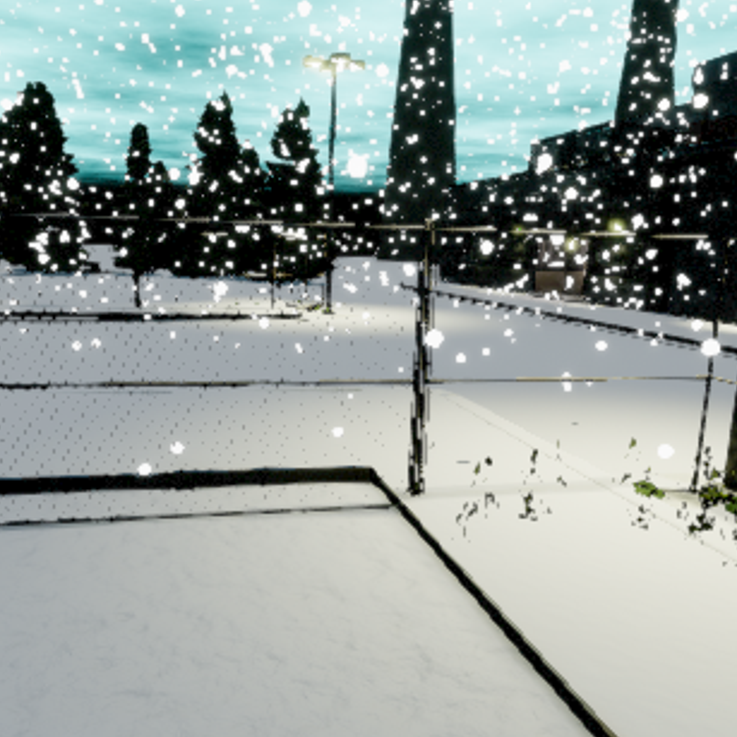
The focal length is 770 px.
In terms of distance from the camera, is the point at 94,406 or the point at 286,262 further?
the point at 286,262

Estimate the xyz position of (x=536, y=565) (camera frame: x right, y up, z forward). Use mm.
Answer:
(1449, -1734, 6669)

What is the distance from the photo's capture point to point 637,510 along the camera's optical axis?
326 inches

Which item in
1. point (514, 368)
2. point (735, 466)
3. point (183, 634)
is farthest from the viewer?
point (514, 368)

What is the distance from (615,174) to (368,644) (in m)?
39.9

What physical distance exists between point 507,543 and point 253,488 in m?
3.29

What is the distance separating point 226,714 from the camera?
4.52 m

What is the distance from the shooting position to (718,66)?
34123 millimetres

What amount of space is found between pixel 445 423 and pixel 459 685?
7153mm

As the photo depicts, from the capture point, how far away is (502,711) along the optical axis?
15.5 feet

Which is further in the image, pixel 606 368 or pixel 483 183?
pixel 483 183

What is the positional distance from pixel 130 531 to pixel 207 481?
172cm

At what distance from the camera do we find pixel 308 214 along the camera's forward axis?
56.4 meters

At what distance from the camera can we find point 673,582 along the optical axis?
253 inches

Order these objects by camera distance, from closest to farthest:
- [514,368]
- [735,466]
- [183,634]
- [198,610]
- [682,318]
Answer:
1. [183,634]
2. [198,610]
3. [735,466]
4. [514,368]
5. [682,318]

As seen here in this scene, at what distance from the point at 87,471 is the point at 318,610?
4.14m

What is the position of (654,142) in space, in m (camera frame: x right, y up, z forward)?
(17.06, 13.39, 47.82)

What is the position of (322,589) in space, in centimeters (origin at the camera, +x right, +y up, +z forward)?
(-39, -187, 634)

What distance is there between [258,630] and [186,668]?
0.69 meters

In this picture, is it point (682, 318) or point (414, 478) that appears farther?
point (682, 318)

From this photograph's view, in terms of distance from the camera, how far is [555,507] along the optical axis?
821 cm

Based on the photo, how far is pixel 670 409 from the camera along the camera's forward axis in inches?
599

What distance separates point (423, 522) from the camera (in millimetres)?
7614
